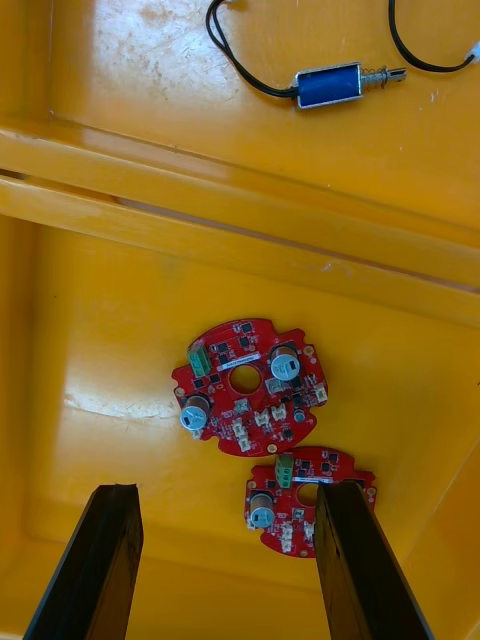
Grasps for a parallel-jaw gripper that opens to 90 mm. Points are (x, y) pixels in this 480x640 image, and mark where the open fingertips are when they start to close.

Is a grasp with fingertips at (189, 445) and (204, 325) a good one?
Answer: Yes

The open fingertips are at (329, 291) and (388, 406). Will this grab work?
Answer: No

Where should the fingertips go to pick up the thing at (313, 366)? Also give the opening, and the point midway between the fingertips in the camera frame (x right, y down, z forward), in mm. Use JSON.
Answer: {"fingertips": [[287, 328], [300, 448]], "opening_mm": 89, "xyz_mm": [40, 52, 246]}

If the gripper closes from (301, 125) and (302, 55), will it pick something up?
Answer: Yes

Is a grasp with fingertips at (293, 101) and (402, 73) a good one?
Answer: No

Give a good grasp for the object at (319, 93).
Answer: [[326, 42], [332, 130]]

